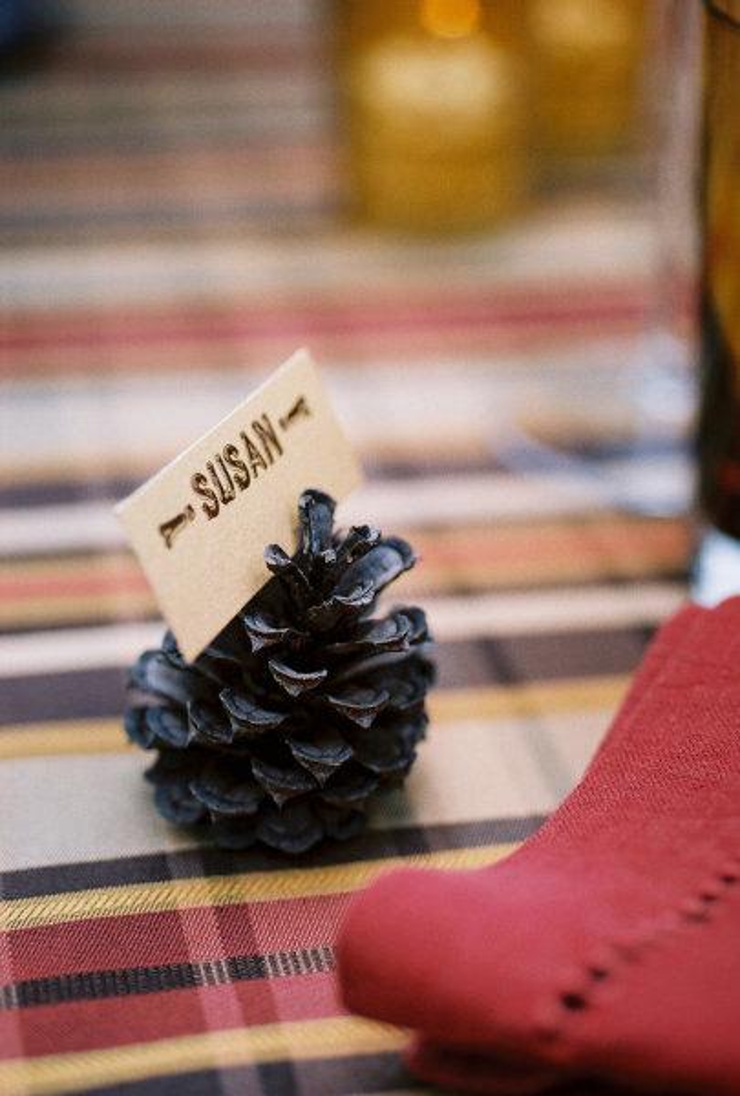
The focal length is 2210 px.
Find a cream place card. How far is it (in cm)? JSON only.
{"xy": [236, 501], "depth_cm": 38.2}
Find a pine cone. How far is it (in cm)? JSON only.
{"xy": [291, 698], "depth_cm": 38.9}
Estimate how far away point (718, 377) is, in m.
0.460
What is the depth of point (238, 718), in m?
0.382
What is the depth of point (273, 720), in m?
0.382
